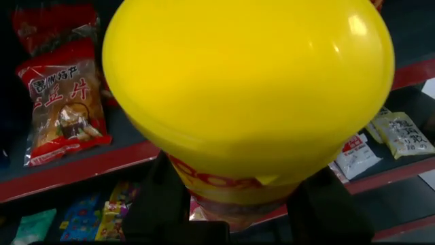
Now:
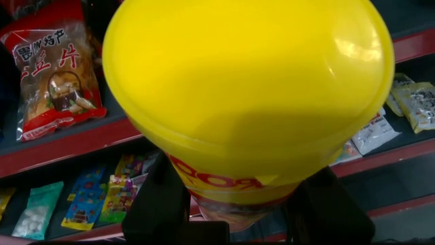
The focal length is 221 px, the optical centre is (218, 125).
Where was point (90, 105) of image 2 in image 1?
[97, 133]
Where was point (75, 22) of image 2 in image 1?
[86, 59]
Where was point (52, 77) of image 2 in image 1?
[63, 107]
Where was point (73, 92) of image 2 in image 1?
[82, 121]
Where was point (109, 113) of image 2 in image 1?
[113, 140]
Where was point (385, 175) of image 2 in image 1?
[374, 200]
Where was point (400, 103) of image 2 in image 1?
[380, 131]
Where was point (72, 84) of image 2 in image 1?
[81, 114]
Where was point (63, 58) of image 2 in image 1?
[75, 90]
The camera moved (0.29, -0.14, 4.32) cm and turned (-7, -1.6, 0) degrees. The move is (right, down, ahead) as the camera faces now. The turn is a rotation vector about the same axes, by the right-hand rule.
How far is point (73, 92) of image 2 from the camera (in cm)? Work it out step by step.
Match in image 1: (82, 121)
Lens distortion: small
With the camera's turn undone = (82, 121) rotated by (7, 1.6, 0) degrees = (89, 94)
Parallax in x = 89 − 73 = 16 px
Pixels from centre = 89 − 218 = -129 px
Depth = (focal length × move right − pixels from centre × move ahead) / parallax = (221 × 0.29 − (-129) × 4.32) / 16 = (64.09 − (-557.28)) / 16 = 621.37 / 16 = 38.8 cm
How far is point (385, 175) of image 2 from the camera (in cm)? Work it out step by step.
Match in image 1: (374, 200)
Lens distortion: small
With the camera's turn undone = (374, 200) rotated by (7, 1.6, 0) degrees = (378, 172)
Parallax in x = 378 − 385 = -7 px, too small to triangulate
Depth by eye ≈ 96.6 cm
